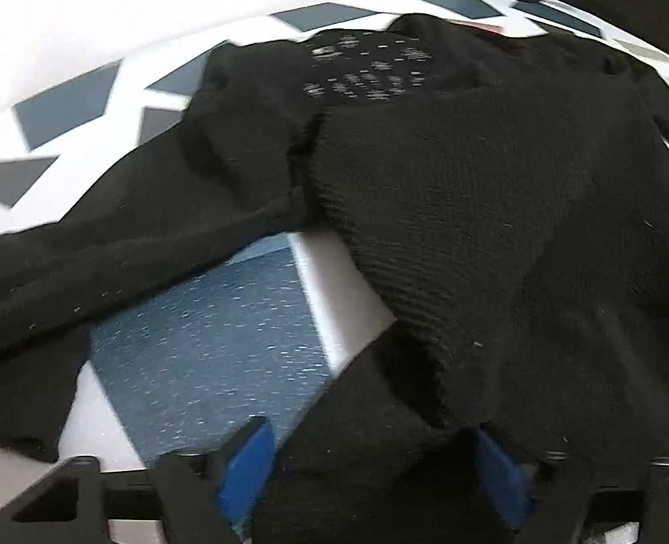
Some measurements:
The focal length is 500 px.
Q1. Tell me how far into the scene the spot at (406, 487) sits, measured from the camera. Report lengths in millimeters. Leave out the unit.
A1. 141

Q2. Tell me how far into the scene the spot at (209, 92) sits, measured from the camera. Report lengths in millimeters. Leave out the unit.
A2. 273

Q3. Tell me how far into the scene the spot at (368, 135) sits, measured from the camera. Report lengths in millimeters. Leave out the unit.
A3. 239

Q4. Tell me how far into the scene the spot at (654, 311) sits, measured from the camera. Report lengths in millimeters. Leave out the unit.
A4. 195

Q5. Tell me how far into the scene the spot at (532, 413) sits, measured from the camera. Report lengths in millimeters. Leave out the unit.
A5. 159

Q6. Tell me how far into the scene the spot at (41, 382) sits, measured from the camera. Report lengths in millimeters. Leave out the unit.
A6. 174

